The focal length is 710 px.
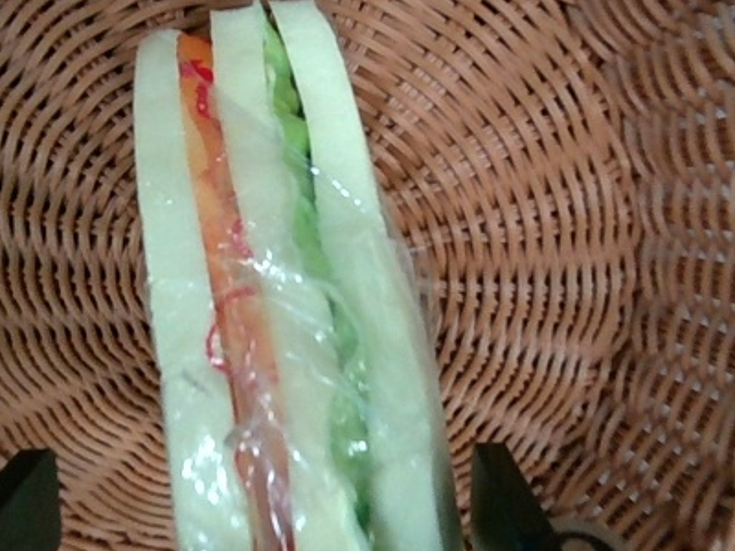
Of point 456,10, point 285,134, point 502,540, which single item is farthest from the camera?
point 456,10

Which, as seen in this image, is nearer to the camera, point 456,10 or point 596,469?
point 456,10

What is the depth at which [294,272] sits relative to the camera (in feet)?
0.450

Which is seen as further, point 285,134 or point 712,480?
point 712,480

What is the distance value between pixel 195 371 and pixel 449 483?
0.172 ft

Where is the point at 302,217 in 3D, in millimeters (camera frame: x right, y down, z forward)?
(-13, -12, 143)

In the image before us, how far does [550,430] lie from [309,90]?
133 mm

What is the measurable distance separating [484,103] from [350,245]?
6.9 cm

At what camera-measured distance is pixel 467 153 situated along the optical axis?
0.629 ft

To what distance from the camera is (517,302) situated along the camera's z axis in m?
0.207

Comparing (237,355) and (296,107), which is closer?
(237,355)

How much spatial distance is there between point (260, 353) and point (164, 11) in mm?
105

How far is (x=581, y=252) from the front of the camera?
0.663 feet

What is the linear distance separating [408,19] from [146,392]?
0.445 feet

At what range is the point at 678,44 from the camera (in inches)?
6.36

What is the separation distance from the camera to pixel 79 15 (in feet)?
0.601

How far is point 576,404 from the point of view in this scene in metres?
0.223

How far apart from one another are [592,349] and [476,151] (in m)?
0.071

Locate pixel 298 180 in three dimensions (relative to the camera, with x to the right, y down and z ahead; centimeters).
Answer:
(-1.4, -2.0, 14.6)

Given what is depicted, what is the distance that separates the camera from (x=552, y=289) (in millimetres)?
205

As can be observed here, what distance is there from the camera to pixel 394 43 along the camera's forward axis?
185 mm

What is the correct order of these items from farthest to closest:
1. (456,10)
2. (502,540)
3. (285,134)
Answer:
(456,10) → (285,134) → (502,540)

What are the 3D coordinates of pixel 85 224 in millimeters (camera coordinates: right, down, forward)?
(-81, -15, 203)
